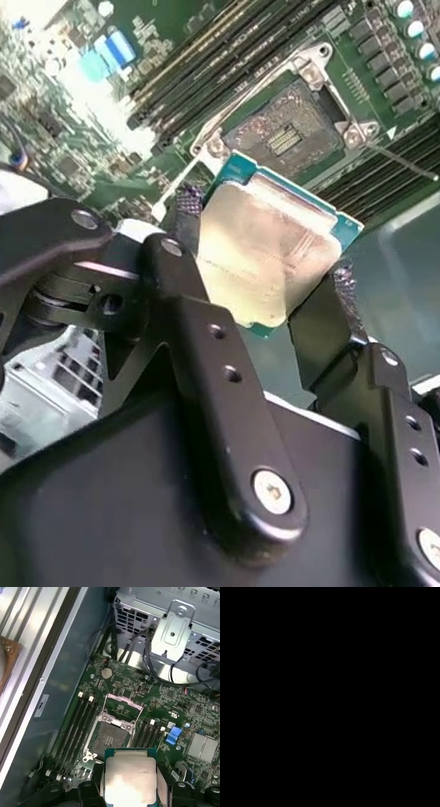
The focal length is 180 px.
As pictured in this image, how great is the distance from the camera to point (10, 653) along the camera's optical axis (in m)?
0.366

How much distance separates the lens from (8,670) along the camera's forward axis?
0.366 meters

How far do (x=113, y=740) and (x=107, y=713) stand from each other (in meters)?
0.050

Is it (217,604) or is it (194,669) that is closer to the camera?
(217,604)

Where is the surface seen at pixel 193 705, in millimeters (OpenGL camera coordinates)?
(154, -16, -325)

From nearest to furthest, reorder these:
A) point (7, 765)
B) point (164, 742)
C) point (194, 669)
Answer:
point (7, 765)
point (164, 742)
point (194, 669)

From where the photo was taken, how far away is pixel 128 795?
147 millimetres

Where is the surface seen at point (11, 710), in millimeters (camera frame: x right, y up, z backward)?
(-194, -28, -366)

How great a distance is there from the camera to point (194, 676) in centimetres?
34.3

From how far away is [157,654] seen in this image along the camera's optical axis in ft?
0.838

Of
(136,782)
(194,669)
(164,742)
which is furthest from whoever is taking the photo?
(194,669)

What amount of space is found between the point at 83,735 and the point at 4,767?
0.154 m

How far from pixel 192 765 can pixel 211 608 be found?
257 mm

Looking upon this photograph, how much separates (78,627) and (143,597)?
0.110 m

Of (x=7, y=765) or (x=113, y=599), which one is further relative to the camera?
(x=113, y=599)

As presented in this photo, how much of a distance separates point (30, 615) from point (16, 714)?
0.274 m

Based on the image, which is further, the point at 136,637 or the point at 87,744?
the point at 136,637

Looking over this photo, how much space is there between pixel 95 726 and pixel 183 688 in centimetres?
17.3

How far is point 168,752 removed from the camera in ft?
1.052

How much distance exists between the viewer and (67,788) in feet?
1.052

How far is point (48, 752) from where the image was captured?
12.98 inches

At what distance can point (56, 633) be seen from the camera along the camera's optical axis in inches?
7.66

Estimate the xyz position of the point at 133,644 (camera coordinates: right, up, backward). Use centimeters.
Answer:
(4.6, 10.3, -35.6)
